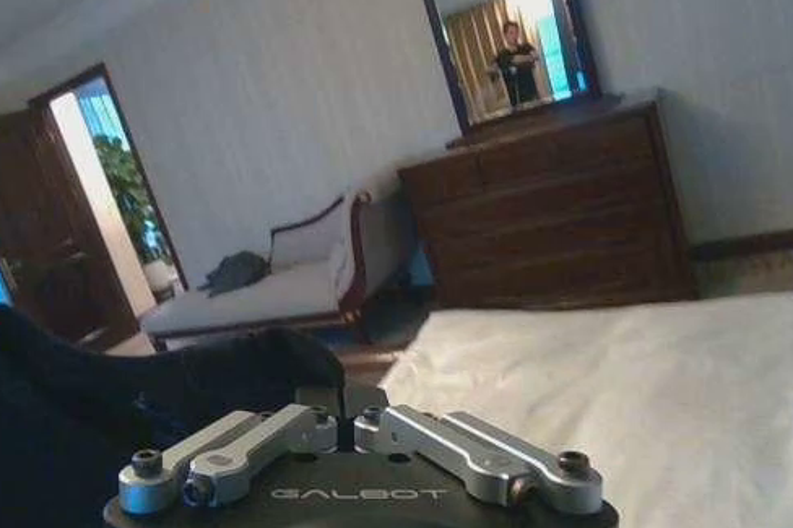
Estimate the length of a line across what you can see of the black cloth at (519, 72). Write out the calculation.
Actual size ≈ 25.8 cm
Endpoints: (513, 49), (528, 101)
Size in pixels = √((528 − 513)² + (101 − 49)²) = 54 px
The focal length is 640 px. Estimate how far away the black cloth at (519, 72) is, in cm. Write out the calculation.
Depth = focal length × actual size ÷ size in pixels = 640 × 25.8 ÷ 54 = 305.8 cm
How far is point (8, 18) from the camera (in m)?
3.966
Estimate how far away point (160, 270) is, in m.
5.933
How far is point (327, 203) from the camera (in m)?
3.893
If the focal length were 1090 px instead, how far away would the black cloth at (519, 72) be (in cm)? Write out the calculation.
Depth = focal length × actual size ÷ size in pixels = 1090 × 25.8 ÷ 54 = 520.8 cm
